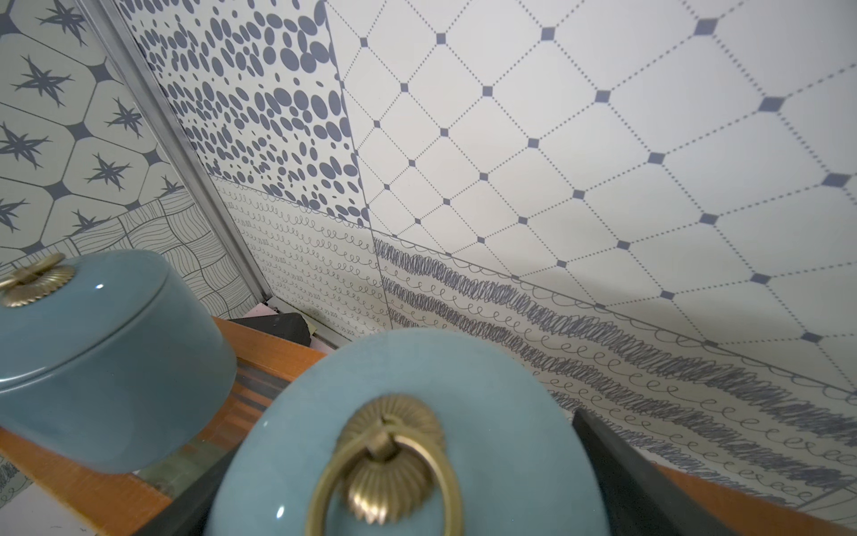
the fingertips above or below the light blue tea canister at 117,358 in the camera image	Below
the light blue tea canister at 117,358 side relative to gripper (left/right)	Left
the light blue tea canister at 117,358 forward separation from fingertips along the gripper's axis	0.026 meters
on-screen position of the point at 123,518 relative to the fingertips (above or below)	Below
